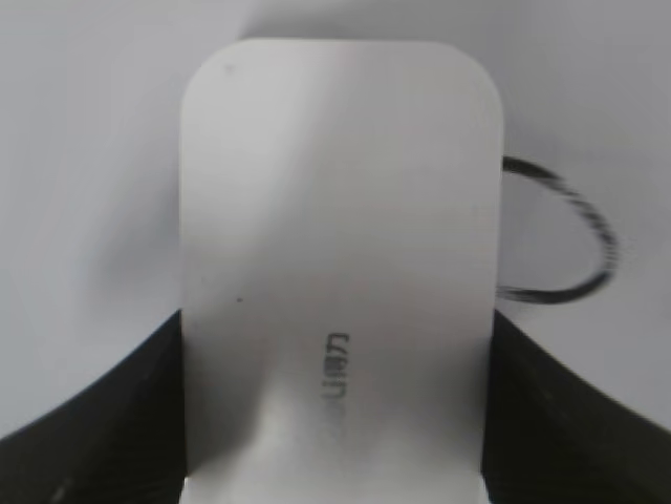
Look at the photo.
Is the curved black stroke seen at (591, 287) less than 30 centimetres away from where the picture was taken? Write 1 for yes and 0 for no. 1
Relative to the camera, is the point at (630, 462) nearer than the point at (379, 162)? Write 1 for yes and 0 for no. 1
Find the real distance, not the image one, between the eraser seen at (336, 210) and the curved black stroke seen at (591, 287). (Unit: cm) Answer in a sentence. The distance of the eraser seen at (336, 210) from the curved black stroke seen at (591, 287) is about 7.9 centimetres.
what is distance of the eraser seen at (336, 210) to the camera
(Unit: cm) Answer in a sentence. The picture puts the eraser seen at (336, 210) at a depth of 9.4 centimetres.
How far off is the point at (84, 164) from whoever took this picture in cm? Answer in a sentence. From where the picture was taken, the point at (84, 164) is about 13.0 centimetres away.
Is it the point at (545, 429) or the point at (380, 436) that's farther from the camera? Answer in a sentence. Of the point at (545, 429) and the point at (380, 436), the camera is farther from the point at (380, 436).
Determine whether the point at (136, 488) is positioned at a distance of less than 11 centimetres from the camera. Write 1 for yes and 0 for no. 1
What's the range from the camera to the point at (204, 356) in cm? Answer in a sentence. The camera is separated from the point at (204, 356) by 9.8 centimetres.
